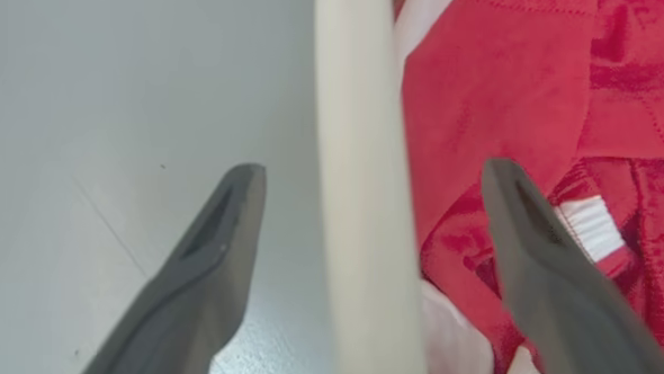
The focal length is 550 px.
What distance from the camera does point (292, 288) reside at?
21.6 centimetres

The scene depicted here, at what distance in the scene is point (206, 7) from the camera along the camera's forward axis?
20.8 centimetres

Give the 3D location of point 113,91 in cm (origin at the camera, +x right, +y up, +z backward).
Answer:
(-7.8, 3.4, -20.3)

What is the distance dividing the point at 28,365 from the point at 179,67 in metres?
0.117

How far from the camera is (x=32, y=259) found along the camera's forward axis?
204mm

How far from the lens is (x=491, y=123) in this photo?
0.558ft

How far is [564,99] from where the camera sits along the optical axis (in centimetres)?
17.0

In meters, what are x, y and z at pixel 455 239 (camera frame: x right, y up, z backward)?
(0.039, -0.017, -0.172)

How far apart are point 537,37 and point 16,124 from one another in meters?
0.179

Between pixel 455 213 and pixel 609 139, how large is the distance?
6.0 cm

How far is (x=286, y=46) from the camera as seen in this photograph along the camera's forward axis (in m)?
0.213

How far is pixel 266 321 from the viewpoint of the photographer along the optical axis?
21.5 cm

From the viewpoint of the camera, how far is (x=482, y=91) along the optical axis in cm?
16.9

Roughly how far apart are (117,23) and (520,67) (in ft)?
0.469

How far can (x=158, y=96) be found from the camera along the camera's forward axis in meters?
0.206

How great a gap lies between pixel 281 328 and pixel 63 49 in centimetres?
12.8

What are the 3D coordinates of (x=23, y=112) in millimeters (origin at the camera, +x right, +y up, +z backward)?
(-106, 26, -199)
